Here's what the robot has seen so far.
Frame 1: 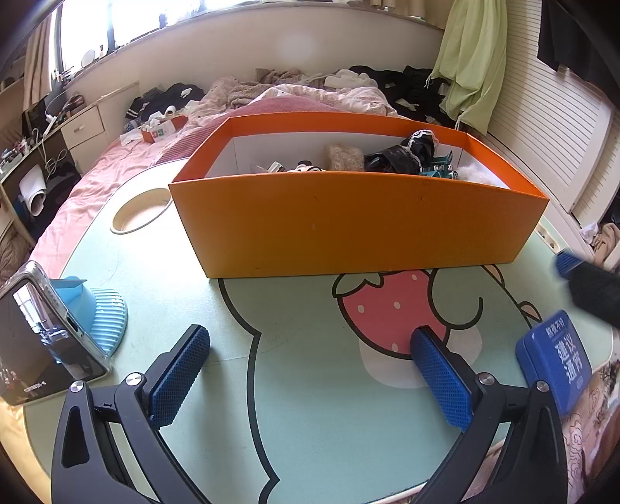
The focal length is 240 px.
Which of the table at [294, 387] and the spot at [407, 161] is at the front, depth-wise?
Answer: The table at [294, 387] is nearer the lens.
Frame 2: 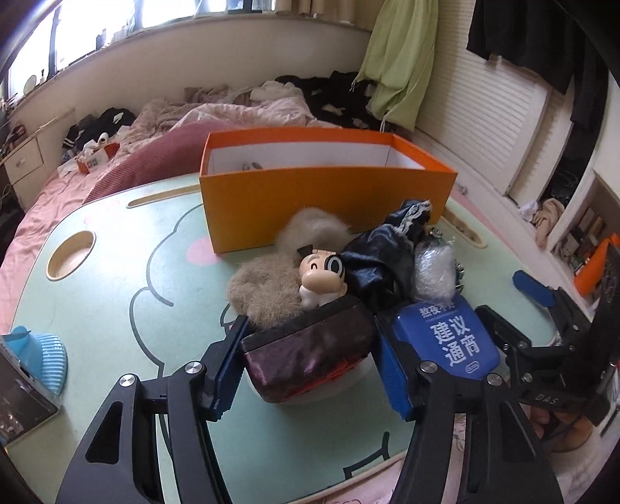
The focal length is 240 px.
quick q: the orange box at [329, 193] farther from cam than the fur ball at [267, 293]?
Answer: yep
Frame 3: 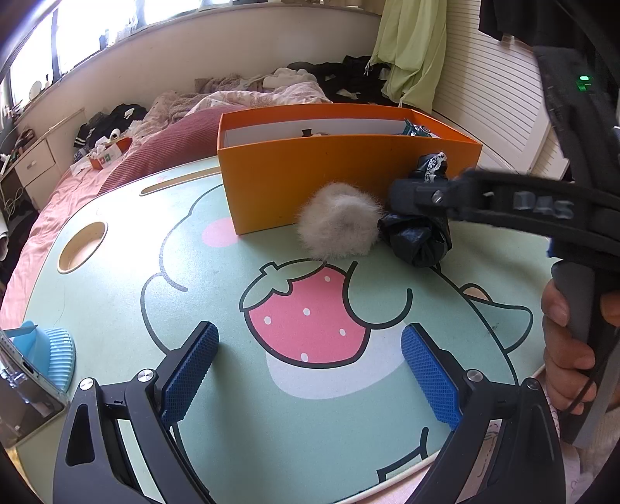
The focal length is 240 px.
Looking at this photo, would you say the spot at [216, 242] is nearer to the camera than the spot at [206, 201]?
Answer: yep
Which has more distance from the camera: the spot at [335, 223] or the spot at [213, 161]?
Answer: The spot at [213, 161], by depth.
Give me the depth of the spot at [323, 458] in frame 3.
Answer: About 76 mm.
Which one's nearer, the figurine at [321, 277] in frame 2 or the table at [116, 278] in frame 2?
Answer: Closer: the figurine
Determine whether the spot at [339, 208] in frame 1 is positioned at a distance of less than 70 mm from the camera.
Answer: nope
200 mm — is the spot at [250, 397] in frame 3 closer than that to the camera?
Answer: yep
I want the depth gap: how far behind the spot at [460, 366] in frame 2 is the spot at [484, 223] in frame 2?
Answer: It's 529 mm farther away.
